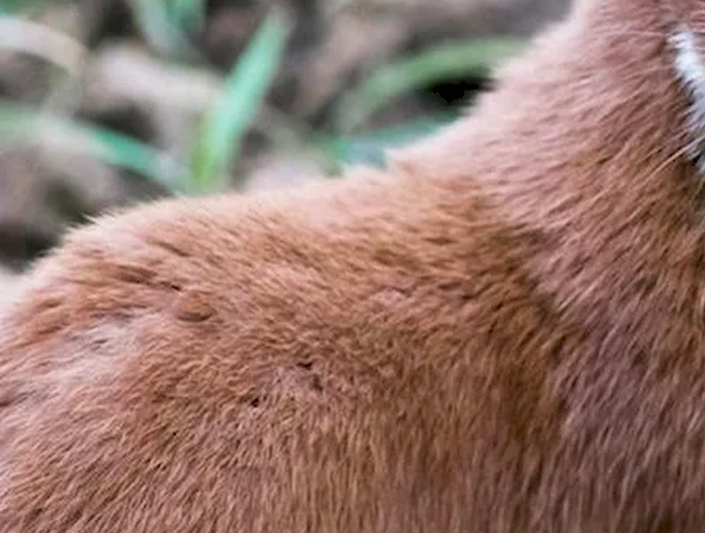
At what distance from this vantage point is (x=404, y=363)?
402 cm

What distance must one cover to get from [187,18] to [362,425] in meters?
3.64

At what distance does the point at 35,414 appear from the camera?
3.78 m

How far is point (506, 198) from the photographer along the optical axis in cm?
428

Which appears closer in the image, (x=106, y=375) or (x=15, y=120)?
(x=106, y=375)

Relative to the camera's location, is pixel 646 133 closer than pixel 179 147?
Yes

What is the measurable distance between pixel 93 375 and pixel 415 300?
0.69m

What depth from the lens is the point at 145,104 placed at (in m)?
6.84

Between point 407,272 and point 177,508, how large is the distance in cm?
74

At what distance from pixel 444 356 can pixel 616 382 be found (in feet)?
1.22

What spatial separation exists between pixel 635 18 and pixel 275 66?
9.84ft

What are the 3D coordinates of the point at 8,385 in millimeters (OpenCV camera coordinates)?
(-657, 228, 3852)

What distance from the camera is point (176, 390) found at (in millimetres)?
3815

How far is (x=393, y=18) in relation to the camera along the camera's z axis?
701cm

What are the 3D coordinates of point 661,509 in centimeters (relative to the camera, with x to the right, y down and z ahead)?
(66, 52, 418)

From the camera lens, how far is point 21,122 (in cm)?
671

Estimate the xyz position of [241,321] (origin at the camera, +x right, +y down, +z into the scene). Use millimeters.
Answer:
(-218, 109, 3927)

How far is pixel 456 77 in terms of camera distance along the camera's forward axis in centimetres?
692

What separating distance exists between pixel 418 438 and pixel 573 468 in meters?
0.37

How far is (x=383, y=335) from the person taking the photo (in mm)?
4019
